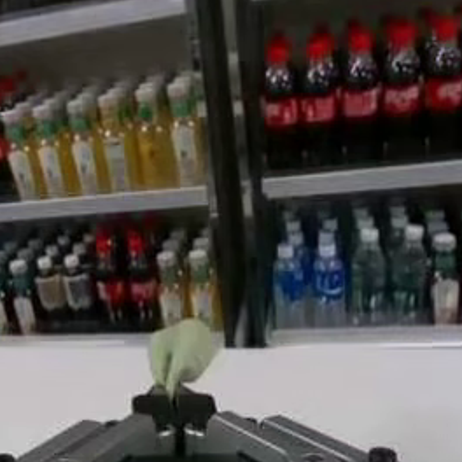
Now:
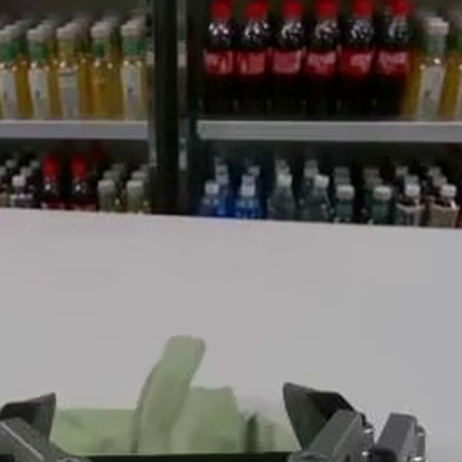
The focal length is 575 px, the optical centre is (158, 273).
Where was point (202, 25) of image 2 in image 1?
[257, 73]
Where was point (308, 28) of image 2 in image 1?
[381, 61]
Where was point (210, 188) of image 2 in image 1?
[283, 251]
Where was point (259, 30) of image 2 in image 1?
[325, 71]
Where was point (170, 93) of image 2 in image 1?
[228, 152]
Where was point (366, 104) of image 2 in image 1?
[461, 139]
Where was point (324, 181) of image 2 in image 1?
[417, 231]
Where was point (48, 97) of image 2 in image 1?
[94, 170]
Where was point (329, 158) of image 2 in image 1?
[418, 201]
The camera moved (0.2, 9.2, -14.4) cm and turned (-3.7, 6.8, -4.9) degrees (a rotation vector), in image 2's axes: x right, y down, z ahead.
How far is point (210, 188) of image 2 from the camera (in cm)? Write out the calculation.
In image 1: (283, 251)
Lens distortion: small
With the camera's turn undone = (283, 251) rotated by (3.7, -6.8, 4.9) degrees = (216, 222)
Disparity in y = 222 - 188 = 34 px
Pixels from centre = 222 - 273 = -51 px
Depth = (focal length · move down - pixels from centre · move ahead) / disparity = (575 · 9.2 - (-51) · (-14.4)) / 34 = (5290 - 734.4) / 34 = 4555.6 / 34 = 134.0 cm
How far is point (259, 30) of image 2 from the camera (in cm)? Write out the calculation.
In image 1: (325, 71)
Lens distortion: small
With the camera's turn undone = (325, 71) rotated by (3.7, -6.8, 4.9) degrees = (274, 47)
Disparity in y = 47 - 30 = 17 px
Pixels from centre = 47 - 273 = -226 px
Depth = (focal length · move down - pixels from centre · move ahead) / disparity = (575 · 9.2 - (-226) · (-14.4)) / 17 = (5290 - 3254.4) / 17 = 2035.6 / 17 = 119.7 cm
